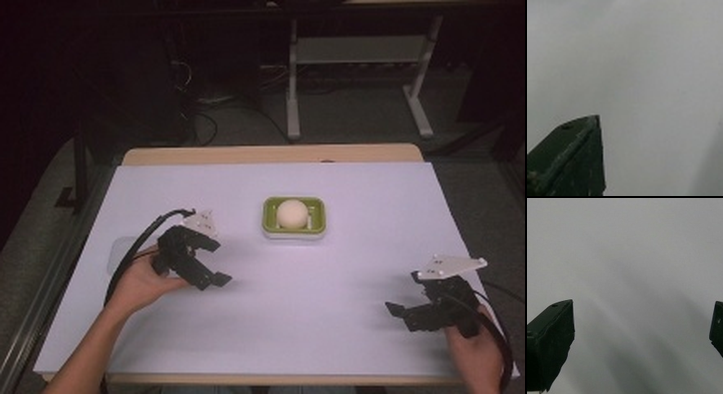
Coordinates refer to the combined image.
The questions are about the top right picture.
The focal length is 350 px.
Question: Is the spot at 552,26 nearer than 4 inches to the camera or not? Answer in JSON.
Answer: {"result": false}

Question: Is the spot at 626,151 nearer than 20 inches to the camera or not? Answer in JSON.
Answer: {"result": true}

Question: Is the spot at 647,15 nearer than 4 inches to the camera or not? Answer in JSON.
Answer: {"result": false}

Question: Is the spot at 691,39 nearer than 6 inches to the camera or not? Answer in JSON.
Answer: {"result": false}

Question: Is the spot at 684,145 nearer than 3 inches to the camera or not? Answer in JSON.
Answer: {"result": false}

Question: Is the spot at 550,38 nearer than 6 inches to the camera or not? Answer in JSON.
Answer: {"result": false}

